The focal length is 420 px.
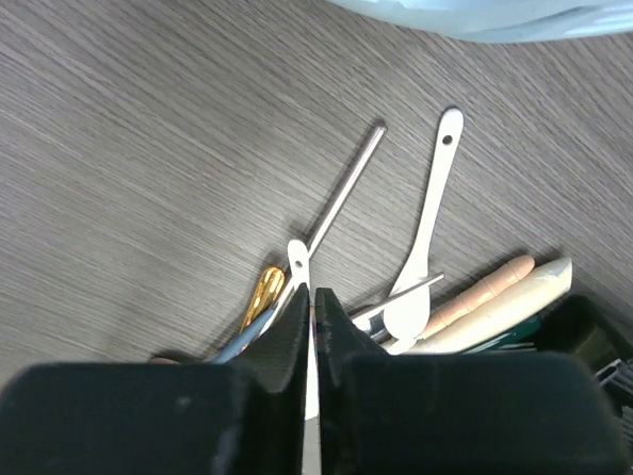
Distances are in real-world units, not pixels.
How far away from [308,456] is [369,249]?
0.191 metres

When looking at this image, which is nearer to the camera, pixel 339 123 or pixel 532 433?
pixel 532 433

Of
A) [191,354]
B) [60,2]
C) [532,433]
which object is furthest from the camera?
[191,354]

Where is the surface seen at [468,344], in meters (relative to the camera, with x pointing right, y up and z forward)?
(0.089, -0.063, 0.243)

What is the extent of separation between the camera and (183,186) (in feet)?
0.653

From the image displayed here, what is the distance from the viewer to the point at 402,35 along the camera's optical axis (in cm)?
16.9

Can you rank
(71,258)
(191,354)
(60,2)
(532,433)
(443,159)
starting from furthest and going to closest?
1. (191,354)
2. (71,258)
3. (443,159)
4. (60,2)
5. (532,433)

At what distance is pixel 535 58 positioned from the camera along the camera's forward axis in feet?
0.574

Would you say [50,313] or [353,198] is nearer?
[353,198]

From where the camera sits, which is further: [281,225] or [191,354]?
[191,354]

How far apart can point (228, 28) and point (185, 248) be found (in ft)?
0.353

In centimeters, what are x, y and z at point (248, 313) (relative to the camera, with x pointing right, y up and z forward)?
(-3.8, -4.2, 23.4)

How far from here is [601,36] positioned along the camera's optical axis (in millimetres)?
171

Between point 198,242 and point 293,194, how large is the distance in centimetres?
5.6

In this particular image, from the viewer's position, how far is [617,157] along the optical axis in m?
0.200

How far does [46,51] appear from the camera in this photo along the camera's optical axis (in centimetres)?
16.6

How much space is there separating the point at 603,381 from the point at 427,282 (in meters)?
0.198

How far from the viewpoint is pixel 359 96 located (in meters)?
0.181

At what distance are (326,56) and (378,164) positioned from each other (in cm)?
5.4

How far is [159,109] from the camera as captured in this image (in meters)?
0.180

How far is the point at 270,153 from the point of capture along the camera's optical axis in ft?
0.632

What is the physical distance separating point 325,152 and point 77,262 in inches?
5.55

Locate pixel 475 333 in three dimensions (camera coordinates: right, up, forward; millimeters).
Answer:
(92, -55, 238)
